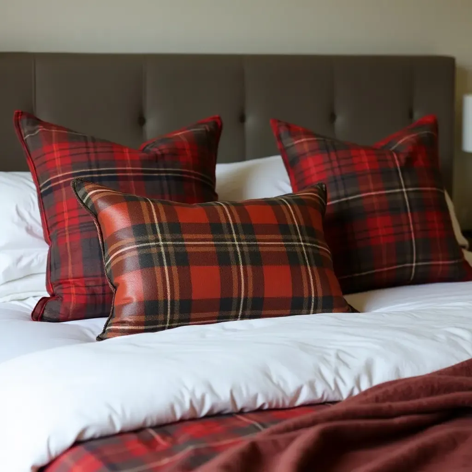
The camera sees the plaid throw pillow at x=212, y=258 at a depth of 1.91 m.
